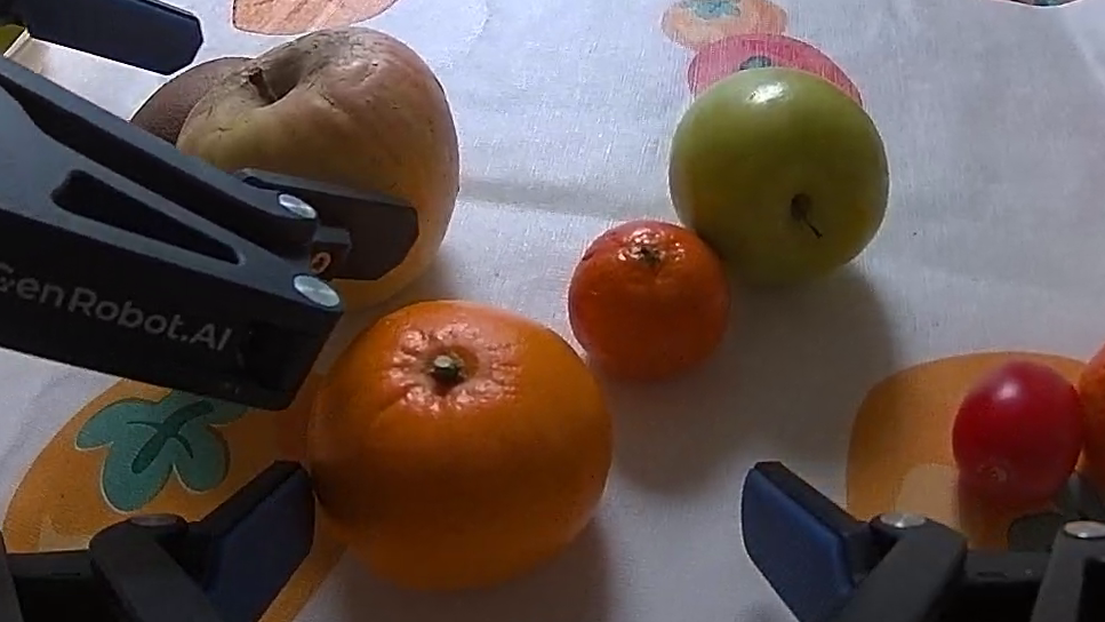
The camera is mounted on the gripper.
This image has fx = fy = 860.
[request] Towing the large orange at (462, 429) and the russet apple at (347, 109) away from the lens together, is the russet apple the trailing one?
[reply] no
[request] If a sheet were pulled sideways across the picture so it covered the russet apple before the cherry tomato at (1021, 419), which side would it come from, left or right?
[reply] left
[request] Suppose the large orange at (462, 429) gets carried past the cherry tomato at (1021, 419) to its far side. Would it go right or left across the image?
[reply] right
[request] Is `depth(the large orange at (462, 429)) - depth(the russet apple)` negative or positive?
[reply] negative
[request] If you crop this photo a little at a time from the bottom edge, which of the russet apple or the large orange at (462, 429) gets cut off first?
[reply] the large orange
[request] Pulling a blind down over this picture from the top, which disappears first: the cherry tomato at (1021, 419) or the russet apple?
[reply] the russet apple
